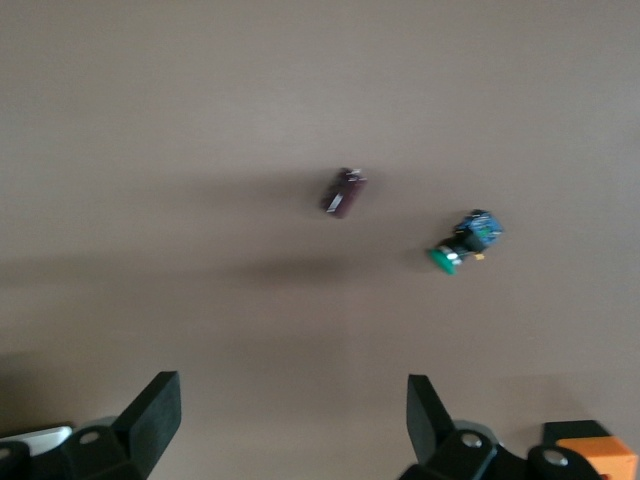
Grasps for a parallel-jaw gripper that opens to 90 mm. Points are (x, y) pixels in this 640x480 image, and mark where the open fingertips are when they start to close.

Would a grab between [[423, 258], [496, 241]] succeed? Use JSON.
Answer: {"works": true}

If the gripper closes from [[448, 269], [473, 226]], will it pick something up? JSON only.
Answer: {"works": false, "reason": "too_narrow"}

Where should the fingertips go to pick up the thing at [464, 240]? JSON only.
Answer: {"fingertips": [[448, 224], [480, 261]]}

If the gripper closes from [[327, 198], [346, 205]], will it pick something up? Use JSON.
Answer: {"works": false, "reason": "too_narrow"}

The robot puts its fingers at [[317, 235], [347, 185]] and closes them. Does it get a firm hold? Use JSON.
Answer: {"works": false, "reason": "finger_hits_object"}

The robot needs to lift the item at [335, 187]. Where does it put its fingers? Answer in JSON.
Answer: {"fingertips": [[319, 223], [365, 160]]}

